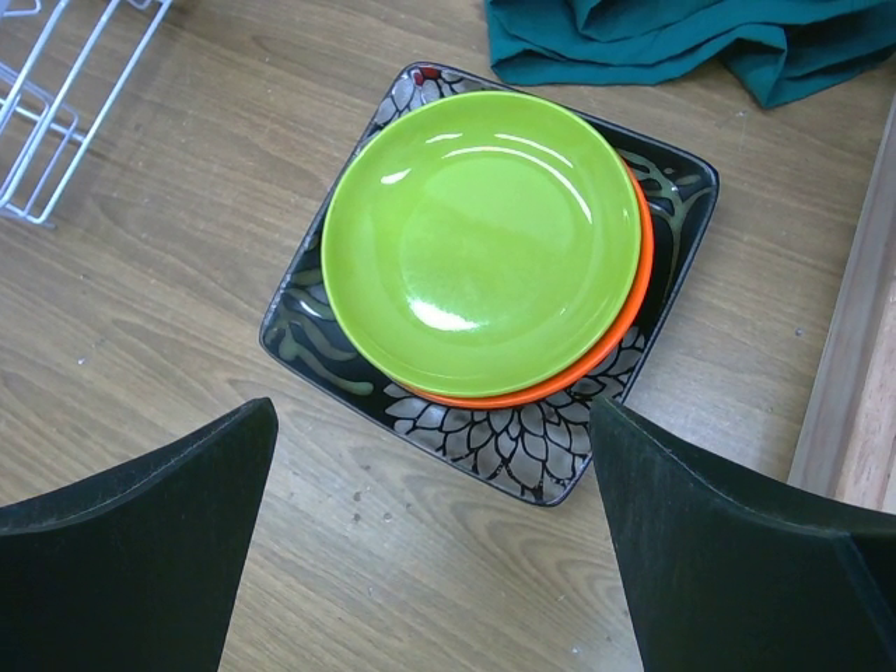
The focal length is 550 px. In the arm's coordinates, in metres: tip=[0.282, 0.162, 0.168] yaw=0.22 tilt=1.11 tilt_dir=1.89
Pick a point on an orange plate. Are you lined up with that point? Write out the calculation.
Orange plate: at (602, 349)
Going straight down, the gripper lands at: (494, 436)
Error right in the image: about 0.054 m
Error up in the image: about 0.033 m
Image right, in the arm's axes = (cos(yaw), sin(yaw)) = (cos(0.22), sin(0.22)) = (0.976, 0.218)
Image up, in the arm's axes = (-sin(yaw), cos(yaw)) = (-0.218, 0.976)
Move = error right * image right + error up * image up = 0.054 * (0.976, 0.218) + 0.033 * (-0.218, 0.976) = (0.046, 0.044) m
Goal = tip + move = (0.282, 0.162) + (0.046, 0.044) = (0.328, 0.206) m
Length of the move = sqrt(0.046^2 + 0.044^2) = 0.064 m
Lined up (within 0.02 m)? 0.064 >= 0.02, so no
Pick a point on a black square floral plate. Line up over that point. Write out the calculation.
Black square floral plate: at (529, 451)
Going straight down, the gripper lands at: (494, 436)
Error right in the image: about 0.018 m
Error up in the image: about -0.008 m
Image right, in the arm's axes = (cos(yaw), sin(yaw)) = (cos(0.22), sin(0.22)) = (0.976, 0.218)
Image up, in the arm's axes = (-sin(yaw), cos(yaw)) = (-0.218, 0.976)
Move = error right * image right + error up * image up = 0.018 * (0.976, 0.218) + (-0.008) * (-0.218, 0.976) = (0.019, -0.004) m
Goal = tip + move = (0.282, 0.162) + (0.019, -0.004) = (0.301, 0.158) m
Length of the move = sqrt(0.019^2 + (-0.004)^2) = 0.019 m
Lined up already (within 0.02 m)? 0.019 < 0.02, so yes
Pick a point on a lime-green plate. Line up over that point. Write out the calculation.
Lime-green plate: at (480, 245)
Going straight down, the gripper lands at: (494, 436)
Error right in the image: about 0.001 m
Error up in the image: about 0.090 m
Image right, in the arm's axes = (cos(yaw), sin(yaw)) = (cos(0.22), sin(0.22)) = (0.976, 0.218)
Image up, in the arm's axes = (-sin(yaw), cos(yaw)) = (-0.218, 0.976)
Move = error right * image right + error up * image up = 0.001 * (0.976, 0.218) + 0.090 * (-0.218, 0.976) = (-0.019, 0.088) m
Goal = tip + move = (0.282, 0.162) + (-0.019, 0.088) = (0.263, 0.250) m
Length of the move = sqrt((-0.019)^2 + 0.088^2) = 0.090 m
Lined up already (within 0.02 m)? 0.090 >= 0.02, so no
